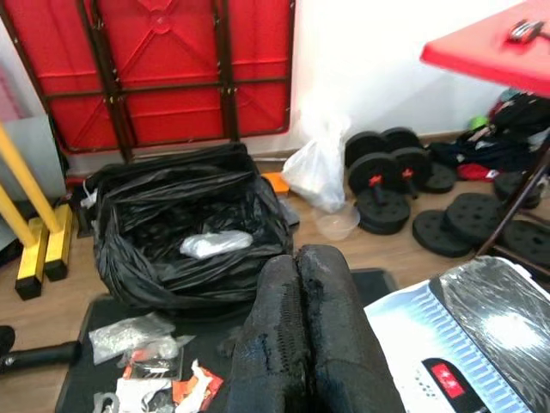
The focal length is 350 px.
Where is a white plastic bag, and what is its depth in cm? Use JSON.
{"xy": [318, 171], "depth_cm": 135.8}
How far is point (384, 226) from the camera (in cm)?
125.8
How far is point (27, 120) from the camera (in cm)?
111.8
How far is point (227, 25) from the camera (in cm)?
110.2
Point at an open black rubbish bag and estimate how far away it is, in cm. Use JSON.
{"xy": [180, 231], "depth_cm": 109.8}
